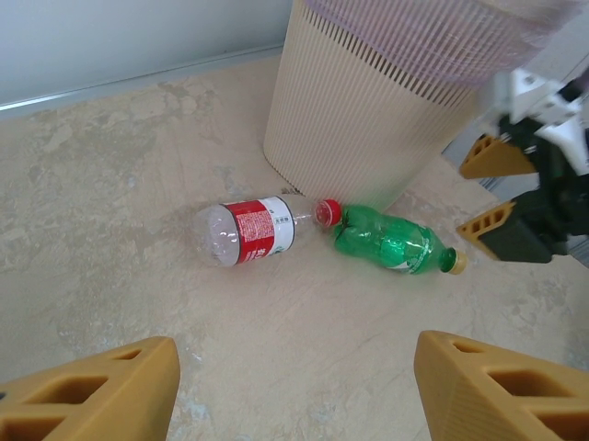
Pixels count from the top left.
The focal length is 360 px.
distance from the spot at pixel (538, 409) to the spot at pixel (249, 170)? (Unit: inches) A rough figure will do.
Roughly 18 inches.
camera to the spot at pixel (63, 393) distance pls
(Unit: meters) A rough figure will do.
Estimated at 0.07 meters.
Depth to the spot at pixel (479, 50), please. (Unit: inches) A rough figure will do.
The spot at pixel (479, 50) sits about 11 inches away.
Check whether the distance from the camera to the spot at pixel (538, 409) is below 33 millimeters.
Nope.
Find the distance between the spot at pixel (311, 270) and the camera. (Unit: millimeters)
Its depth is about 412 millimeters.
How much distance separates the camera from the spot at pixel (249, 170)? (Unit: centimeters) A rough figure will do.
Close to 48 centimeters.
